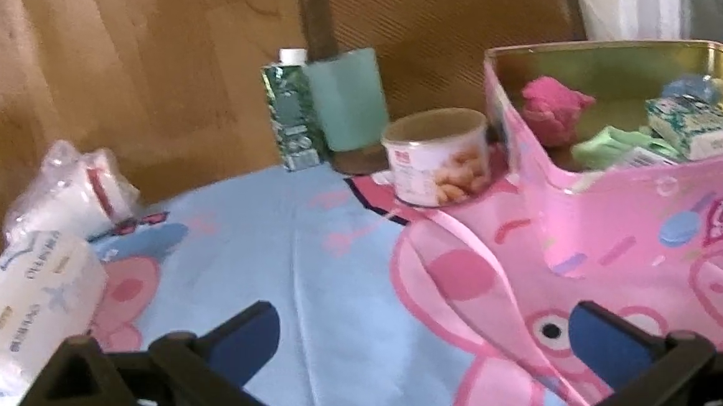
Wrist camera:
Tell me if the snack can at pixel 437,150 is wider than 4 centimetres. yes
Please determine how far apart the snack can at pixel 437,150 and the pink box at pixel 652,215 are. 16 centimetres
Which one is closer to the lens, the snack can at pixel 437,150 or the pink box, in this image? the pink box
